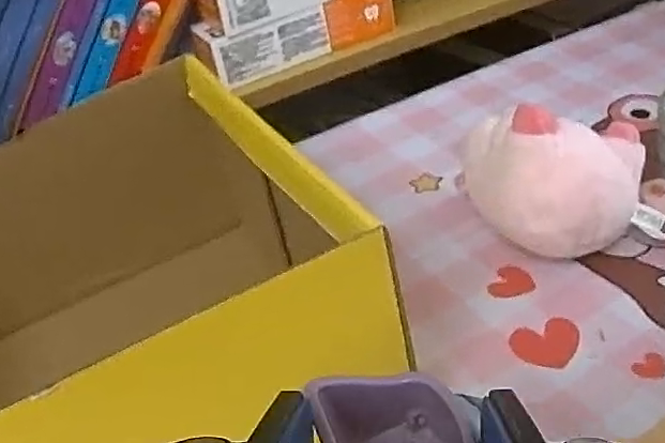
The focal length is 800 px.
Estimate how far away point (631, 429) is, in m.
0.325
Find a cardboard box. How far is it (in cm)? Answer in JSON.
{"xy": [123, 281], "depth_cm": 45.6}
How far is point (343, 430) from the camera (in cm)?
15.4
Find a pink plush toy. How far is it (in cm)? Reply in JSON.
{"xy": [558, 185], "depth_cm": 37.6}
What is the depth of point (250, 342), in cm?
25.7
